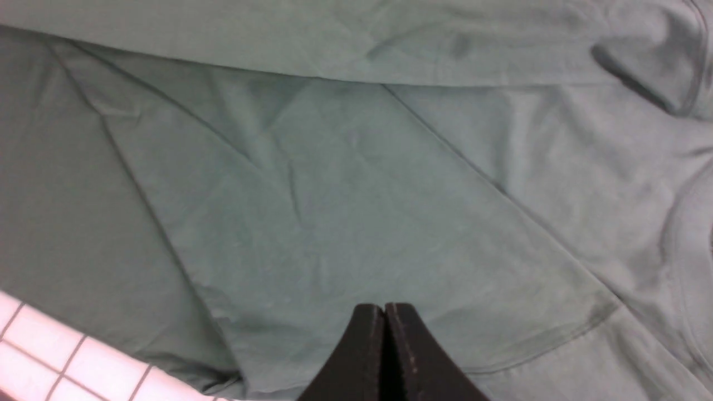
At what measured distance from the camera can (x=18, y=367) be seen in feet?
1.096

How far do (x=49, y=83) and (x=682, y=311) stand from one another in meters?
0.447

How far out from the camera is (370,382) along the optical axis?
0.266ft

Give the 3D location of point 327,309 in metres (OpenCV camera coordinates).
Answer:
(-0.026, 0.065, 0.330)

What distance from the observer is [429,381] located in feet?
0.266

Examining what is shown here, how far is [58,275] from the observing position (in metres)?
0.336

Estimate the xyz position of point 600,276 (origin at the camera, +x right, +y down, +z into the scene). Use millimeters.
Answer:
(152, 43, 329)

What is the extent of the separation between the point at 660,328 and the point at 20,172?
1.424ft

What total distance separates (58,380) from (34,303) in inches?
2.10

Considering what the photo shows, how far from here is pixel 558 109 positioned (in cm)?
33.9

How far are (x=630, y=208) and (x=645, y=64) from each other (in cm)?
9.7

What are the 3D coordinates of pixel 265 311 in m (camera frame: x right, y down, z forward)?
(-0.066, 0.066, 0.330)

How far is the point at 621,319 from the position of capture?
32.5cm

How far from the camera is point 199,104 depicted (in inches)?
13.51

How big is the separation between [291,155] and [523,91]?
0.530 feet

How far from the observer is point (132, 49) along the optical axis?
347 millimetres

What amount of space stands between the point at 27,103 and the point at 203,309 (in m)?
0.186

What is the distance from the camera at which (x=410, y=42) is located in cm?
34.4
